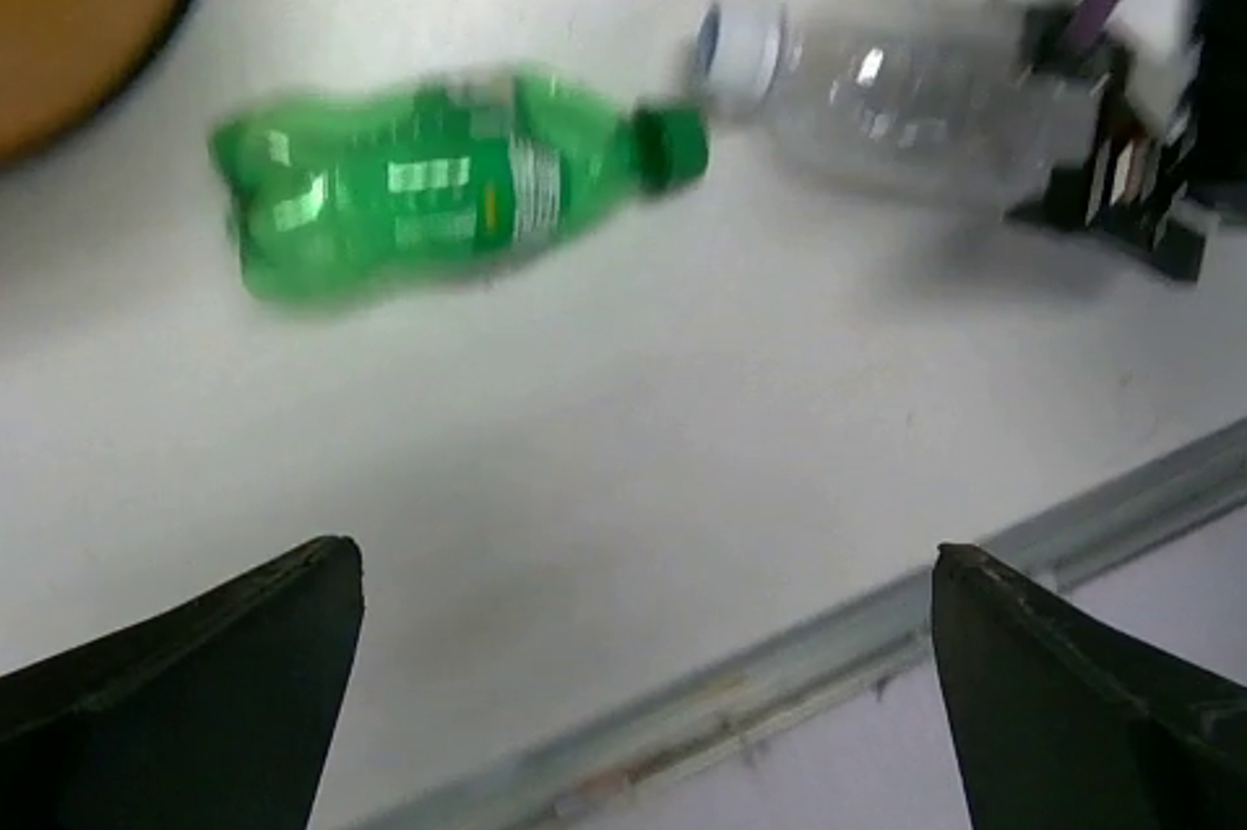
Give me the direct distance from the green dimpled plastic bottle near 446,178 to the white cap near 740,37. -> 13.0 cm
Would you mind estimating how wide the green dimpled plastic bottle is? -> 5.7 cm
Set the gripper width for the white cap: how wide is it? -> 3.0 cm
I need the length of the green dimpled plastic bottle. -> 15.7 cm
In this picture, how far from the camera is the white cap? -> 36.6 cm
